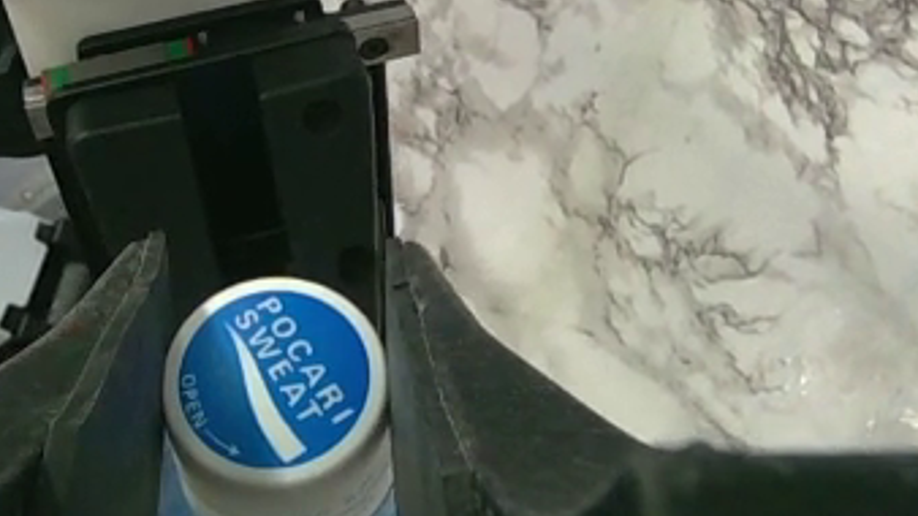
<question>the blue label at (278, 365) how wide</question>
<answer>0.023 m</answer>
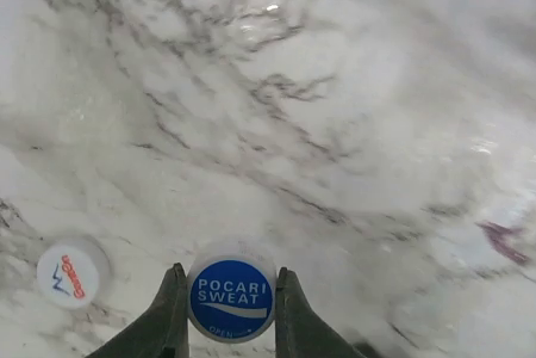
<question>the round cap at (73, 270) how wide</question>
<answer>0.033 m</answer>
